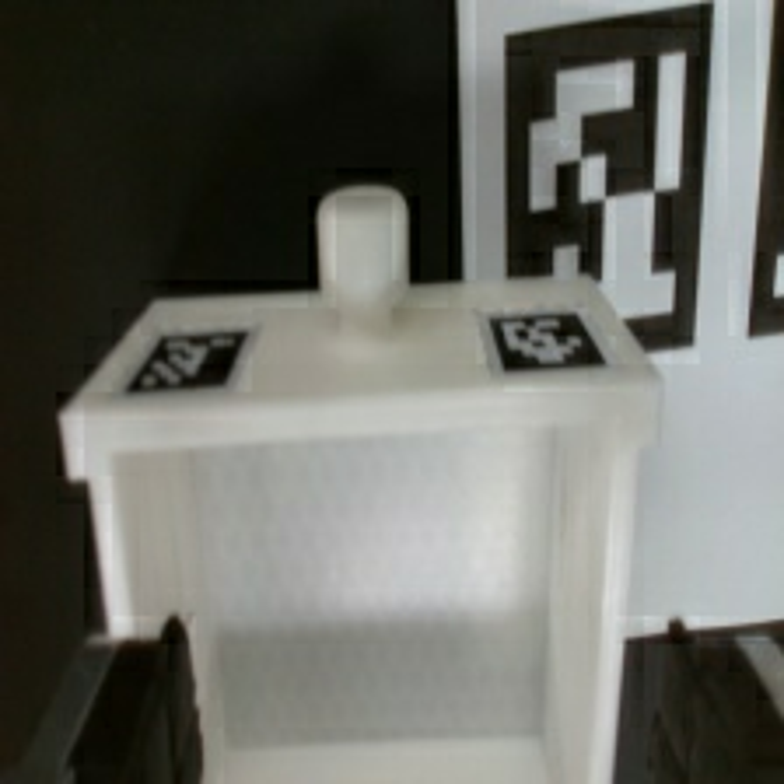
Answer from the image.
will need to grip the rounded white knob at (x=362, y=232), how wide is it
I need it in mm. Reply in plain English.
The estimated width of the rounded white knob at (x=362, y=232) is 18 mm.
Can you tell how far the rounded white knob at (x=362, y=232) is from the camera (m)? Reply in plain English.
The range from the camera to the rounded white knob at (x=362, y=232) is 0.111 m.
